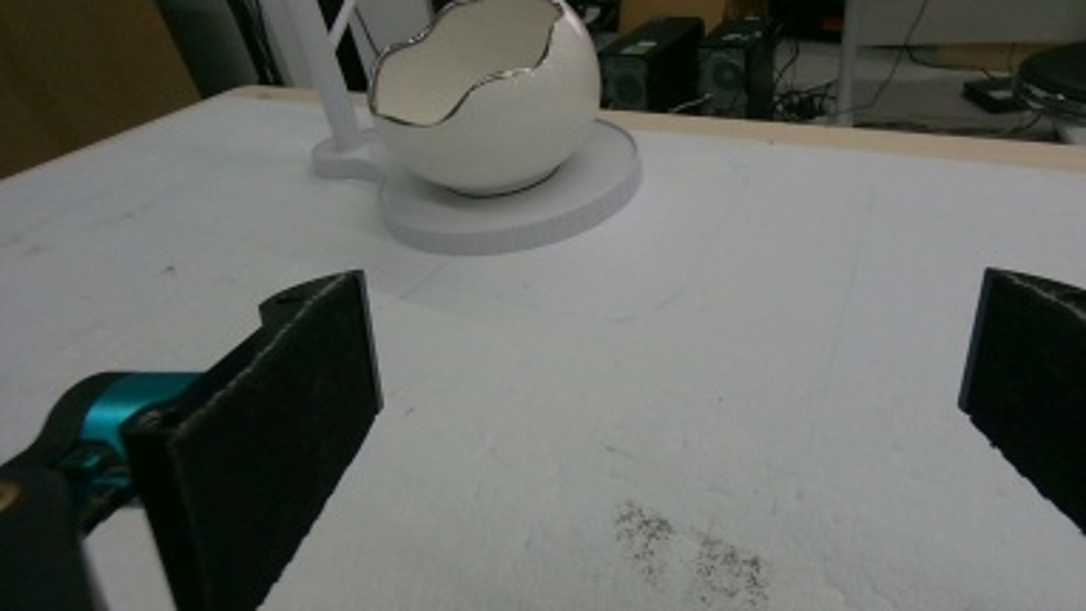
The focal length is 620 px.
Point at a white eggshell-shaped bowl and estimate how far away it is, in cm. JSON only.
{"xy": [484, 92], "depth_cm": 30.1}
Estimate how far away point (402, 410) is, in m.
0.249
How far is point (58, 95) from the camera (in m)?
1.384
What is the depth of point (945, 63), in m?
2.231
